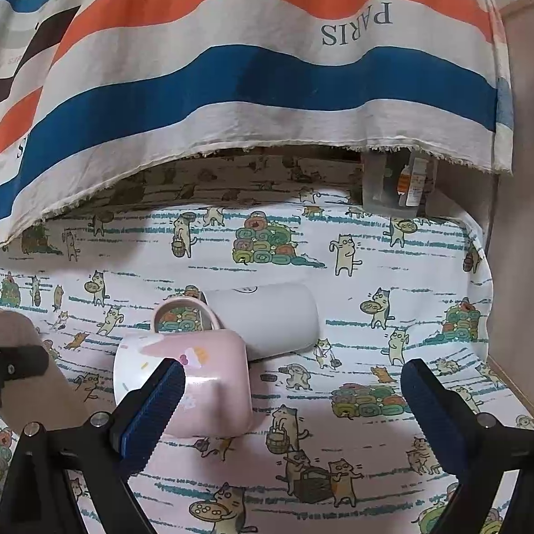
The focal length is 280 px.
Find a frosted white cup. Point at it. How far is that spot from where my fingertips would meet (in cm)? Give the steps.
Where the fingertips would meet: at (295, 359), depth ≈ 12.9 cm
Frosted white cup: at (276, 319), depth ≈ 26.9 cm
Ahead = object depth − fingertip depth = 26.9 − 12.9 = 14.0 cm
Right of the fingertips ≈ -1.7 cm
Down from the fingertips ≈ -0.1 cm
Distance = √(ahead² + right² + down²) = √(14.0² + (-1.7)² + (-0.1)²) = 14.1 cm
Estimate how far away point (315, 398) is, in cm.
24.6
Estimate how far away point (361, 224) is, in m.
0.32
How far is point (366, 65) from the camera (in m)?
0.23
